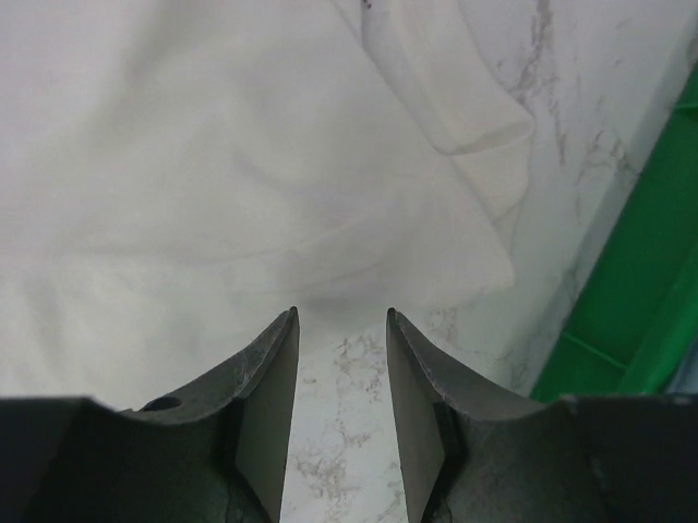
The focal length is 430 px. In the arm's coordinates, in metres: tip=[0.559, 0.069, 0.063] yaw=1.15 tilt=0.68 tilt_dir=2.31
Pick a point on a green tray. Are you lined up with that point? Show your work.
Green tray: at (628, 332)
Where the gripper would land if lowered vertically: (312, 286)
Error right in the picture ≈ 0.142 m
Error up in the picture ≈ -0.025 m
Picture right, in the arm's axes = (cos(yaw), sin(yaw)) = (cos(1.15), sin(1.15)) = (0.408, 0.913)
Picture up, in the arm's axes = (-sin(yaw), cos(yaw)) = (-0.913, 0.408)
Move = error right * picture right + error up * picture up = 0.142 * (0.408, 0.913) + (-0.025) * (-0.913, 0.408) = (0.081, 0.119) m
New position = tip + move = (0.559, 0.069) + (0.081, 0.119) = (0.640, 0.188) m
Distance to move = sqrt(0.081^2 + 0.119^2) = 0.144 m
Lined up (within 0.02 m)? 0.144 >= 0.02, so no
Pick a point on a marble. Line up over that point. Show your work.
Marble: at (597, 68)
Where the gripper would land if lowered vertically: (312, 286)
Error right in the picture ≈ 0.139 m
Error up in the picture ≈ 0.096 m
Picture right, in the arm's axes = (cos(yaw), sin(yaw)) = (cos(1.15), sin(1.15)) = (0.408, 0.913)
Picture up, in the arm's axes = (-sin(yaw), cos(yaw)) = (-0.913, 0.408)
Move = error right * picture right + error up * picture up = 0.139 * (0.408, 0.913) + 0.096 * (-0.913, 0.408) = (-0.031, 0.166) m
New position = tip + move = (0.559, 0.069) + (-0.031, 0.166) = (0.528, 0.235) m
Distance to move = sqrt((-0.031)^2 + 0.166^2) = 0.169 m
Lined up to begin with (within 0.02 m)? 0.169 >= 0.02, so no
